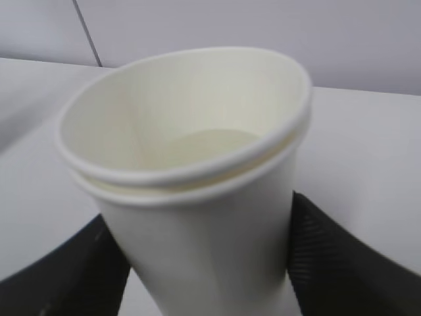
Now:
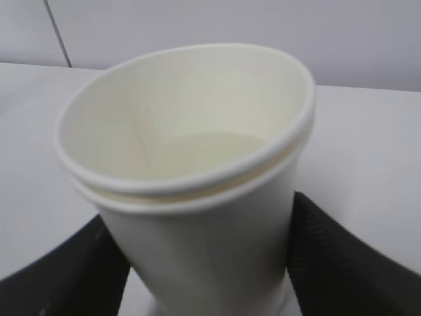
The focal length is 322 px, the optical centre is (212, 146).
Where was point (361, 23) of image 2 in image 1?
[392, 29]
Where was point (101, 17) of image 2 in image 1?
[129, 20]
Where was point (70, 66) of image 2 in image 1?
[99, 65]
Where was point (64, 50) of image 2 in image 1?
[93, 50]
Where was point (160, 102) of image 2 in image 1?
[206, 146]
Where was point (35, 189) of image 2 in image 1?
[83, 199]
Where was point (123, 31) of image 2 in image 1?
[150, 34]
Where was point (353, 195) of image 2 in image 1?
[382, 214]
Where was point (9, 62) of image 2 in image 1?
[40, 60]
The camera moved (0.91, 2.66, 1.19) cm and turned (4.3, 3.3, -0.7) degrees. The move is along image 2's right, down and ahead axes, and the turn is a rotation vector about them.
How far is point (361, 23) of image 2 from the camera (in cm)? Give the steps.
In image 1: (392, 29)
Lens distortion: small
Corrected for the turn = (392, 29) rotated by (-4.3, -3.3, 0.7) degrees = (366, 61)
Shift in y = 61 − 23 = 38 px
Pixels from centre = 61 − 146 = -85 px
Depth = (focal length × move down − pixels from centre × move ahead) ÷ shift = (322 × 2.66 − (-85) × 1.19) ÷ 38 = (856.52 − (-101.15)) ÷ 38 = 957.67 ÷ 38 = 25.2 cm
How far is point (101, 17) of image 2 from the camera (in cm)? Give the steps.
In image 1: (129, 20)
Lens distortion: small
Corrected for the turn = (129, 20) rotated by (-4.3, -3.3, 0.7) degrees = (113, 44)
Shift in y = 44 − 17 = 27 px
Pixels from centre = 44 − 146 = -102 px
Depth = (focal length × move down − pixels from centre × move ahead) ÷ shift = (322 × 2.66 − (-102) × 1.19) ÷ 27 = (856.52 − (-121.38)) ÷ 27 = 977.9 ÷ 27 = 36.2 cm
